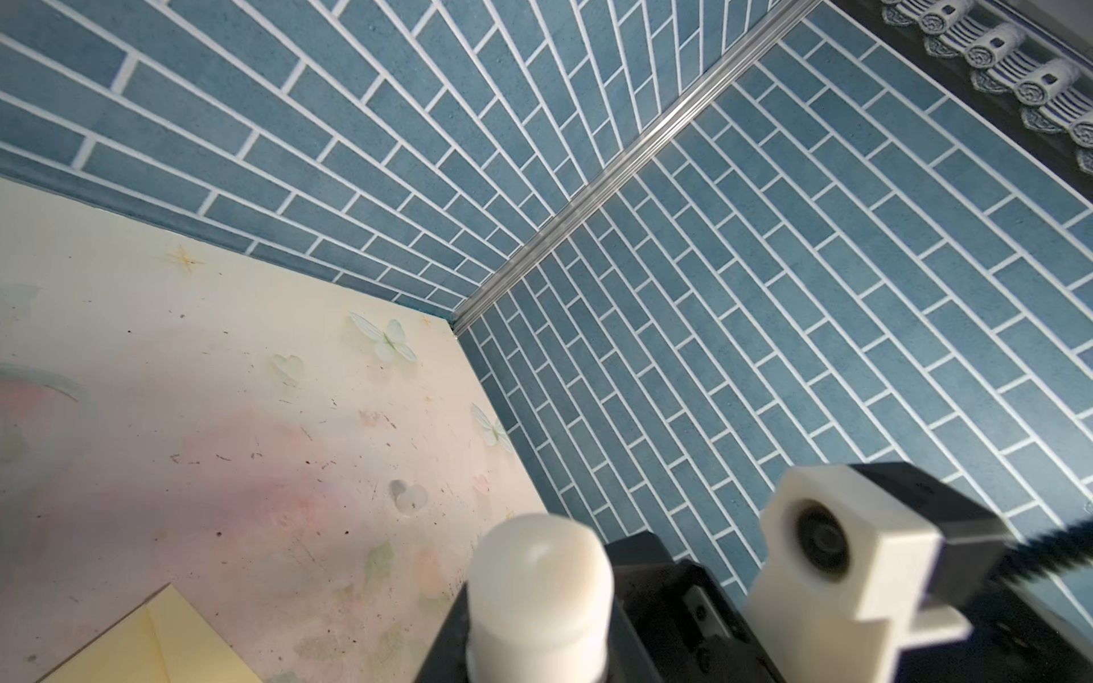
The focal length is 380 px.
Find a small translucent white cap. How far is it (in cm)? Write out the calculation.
Position in the image: (541, 581)
Edge pixels: (468, 598), (612, 598)
Apparent size = 612 - 468 = 144 px
True size: about 2.3 cm
Distance from the camera = focal length * true size / apparent size = 380 * 2.3 / 144 = 6.1 cm
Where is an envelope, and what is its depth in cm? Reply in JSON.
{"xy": [161, 646], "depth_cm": 22.7}
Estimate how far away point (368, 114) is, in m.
0.428
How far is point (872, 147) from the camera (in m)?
0.581
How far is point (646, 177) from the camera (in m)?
0.717
